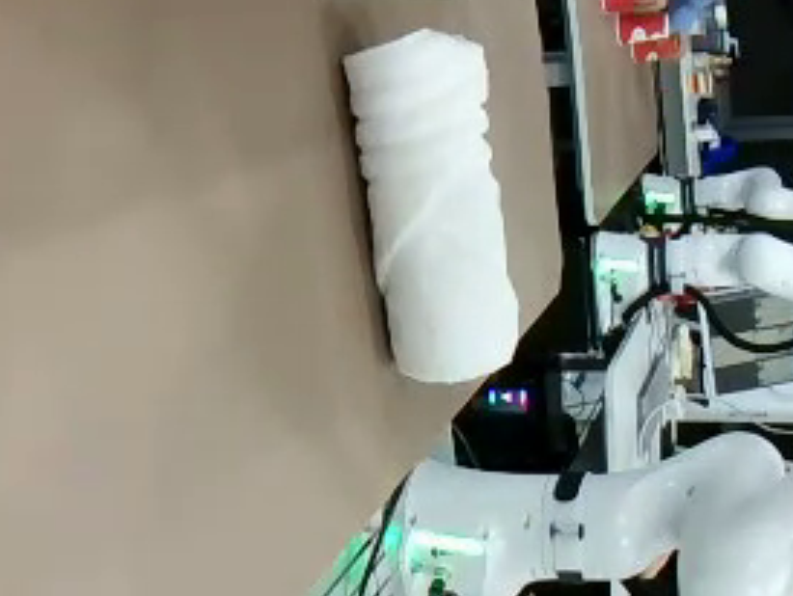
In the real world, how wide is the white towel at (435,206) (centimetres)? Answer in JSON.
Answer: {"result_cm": 8.2}
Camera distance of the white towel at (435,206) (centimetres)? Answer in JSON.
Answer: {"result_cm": 59.5}
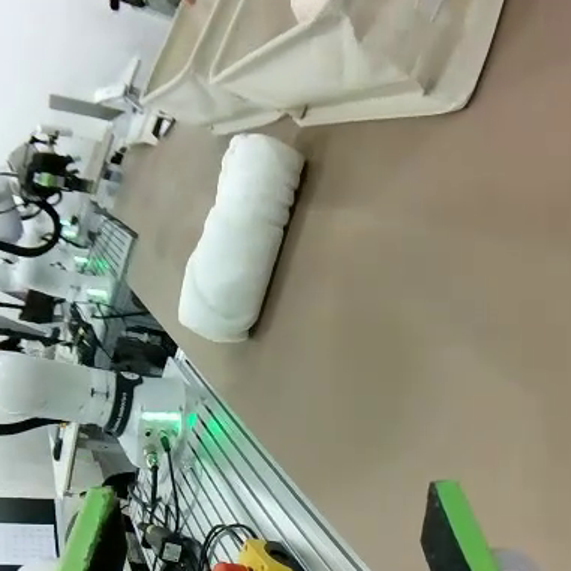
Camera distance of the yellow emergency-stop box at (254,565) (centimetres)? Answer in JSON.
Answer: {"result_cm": 64.0}
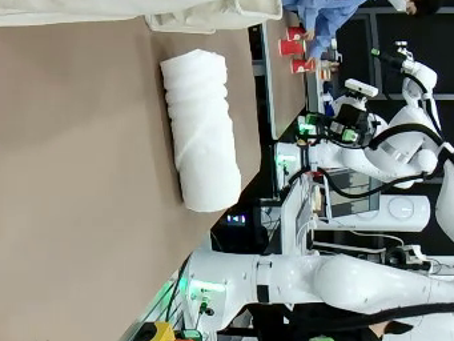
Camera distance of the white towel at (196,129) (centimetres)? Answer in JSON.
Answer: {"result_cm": 59.4}
